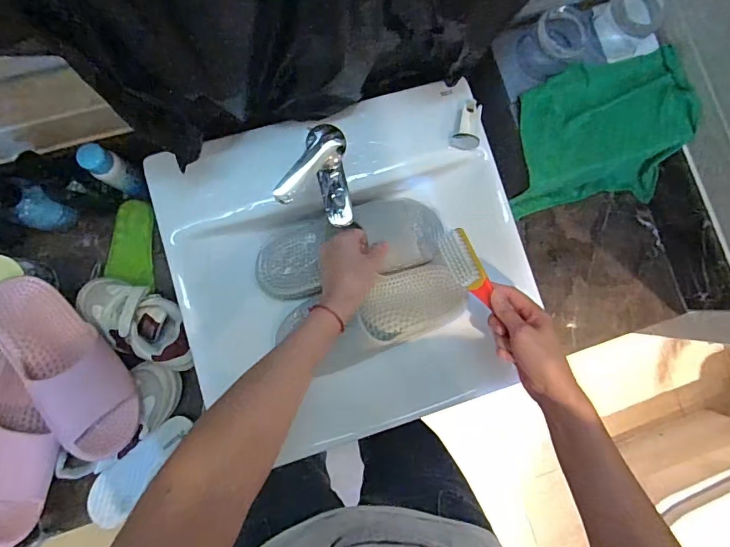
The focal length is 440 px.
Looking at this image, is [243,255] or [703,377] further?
[703,377]

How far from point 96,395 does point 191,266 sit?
18.5 centimetres

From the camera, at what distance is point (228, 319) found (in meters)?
0.576

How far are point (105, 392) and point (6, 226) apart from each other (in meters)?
0.267

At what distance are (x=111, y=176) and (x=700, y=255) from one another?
0.864 m

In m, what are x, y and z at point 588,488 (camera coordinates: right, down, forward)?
(0.201, 0.192, 0.414)

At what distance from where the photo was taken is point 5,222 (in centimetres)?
58.3

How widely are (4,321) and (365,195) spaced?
46.7 centimetres

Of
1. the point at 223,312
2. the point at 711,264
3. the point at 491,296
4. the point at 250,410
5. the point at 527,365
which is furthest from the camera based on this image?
the point at 711,264

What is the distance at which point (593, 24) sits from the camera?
601mm

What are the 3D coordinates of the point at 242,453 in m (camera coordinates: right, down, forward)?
(-0.096, 0.139, 0.353)

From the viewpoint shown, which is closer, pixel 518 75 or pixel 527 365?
pixel 527 365

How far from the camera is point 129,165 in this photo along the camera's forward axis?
0.597 m

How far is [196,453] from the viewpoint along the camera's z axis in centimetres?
33.0

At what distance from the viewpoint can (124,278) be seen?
2.149 feet

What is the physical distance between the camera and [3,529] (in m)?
0.536

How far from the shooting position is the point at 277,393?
1.292ft

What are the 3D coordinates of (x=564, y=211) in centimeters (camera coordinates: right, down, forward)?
(32.6, -10.4, 71.7)

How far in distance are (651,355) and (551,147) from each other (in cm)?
110.1

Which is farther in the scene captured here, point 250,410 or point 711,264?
point 711,264

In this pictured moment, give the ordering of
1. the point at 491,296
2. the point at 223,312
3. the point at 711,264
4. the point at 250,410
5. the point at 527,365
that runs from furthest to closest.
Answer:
the point at 711,264, the point at 223,312, the point at 491,296, the point at 527,365, the point at 250,410

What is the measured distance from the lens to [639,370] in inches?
55.47

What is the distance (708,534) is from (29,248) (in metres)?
1.648
